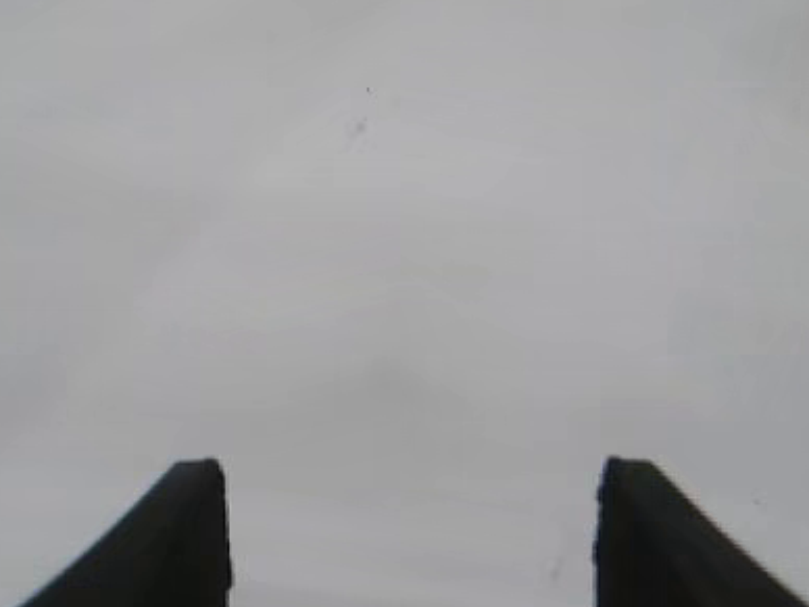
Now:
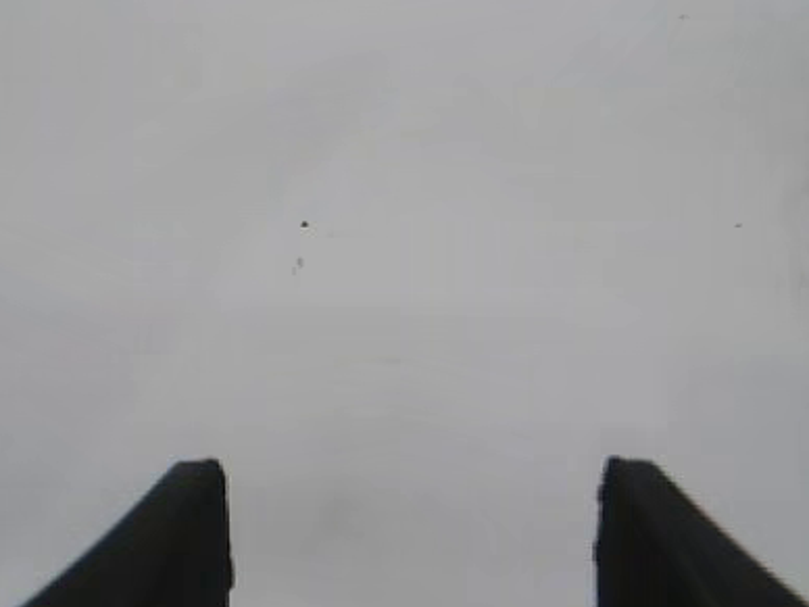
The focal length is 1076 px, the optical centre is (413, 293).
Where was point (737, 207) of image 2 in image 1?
[808, 102]
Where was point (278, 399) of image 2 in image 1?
[327, 264]
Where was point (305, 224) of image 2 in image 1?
[363, 90]
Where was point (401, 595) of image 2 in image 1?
[438, 463]
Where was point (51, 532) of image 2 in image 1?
[98, 376]
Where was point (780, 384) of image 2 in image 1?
out of view
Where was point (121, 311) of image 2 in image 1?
[175, 165]
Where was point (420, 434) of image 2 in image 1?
[466, 309]
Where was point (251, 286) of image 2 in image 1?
[305, 149]
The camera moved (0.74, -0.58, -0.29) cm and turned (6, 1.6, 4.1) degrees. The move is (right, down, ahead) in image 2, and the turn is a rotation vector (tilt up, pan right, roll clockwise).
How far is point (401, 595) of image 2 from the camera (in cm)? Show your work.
Same point in image 1: (438, 463)
Lens distortion: small
Without the rotation = (438, 463) rotated by (-6, -1.6, -4.1) degrees = (425, 579)
Parallax in x = 425 - 401 = 24 px
Pixels from centre = 425 - 413 = 12 px
Depth = (focal length * move right - pixels from centre * move ahead) / parallax = (1076 * 0.74 - 12 * (-0.29)) / 24 = (796.24 - (-3.48)) / 24 = 799.72 / 24 = 33.3 cm
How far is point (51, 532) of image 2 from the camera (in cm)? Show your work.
Same point in image 1: (98, 376)
Lens distortion: small
Without the rotation = (98, 376) rotated by (-6, -1.6, -4.1) degrees = (71, 516)
Parallax in x = 71 - 51 = 20 px
Pixels from centre = 71 - 413 = -342 px
Depth = (focal length * move right - pixels from centre * move ahead) / parallax = (1076 * 0.74 - (-342) * (-0.29)) / 20 = (796.24 - 99.18) / 20 = 697.06 / 20 = 34.9 cm
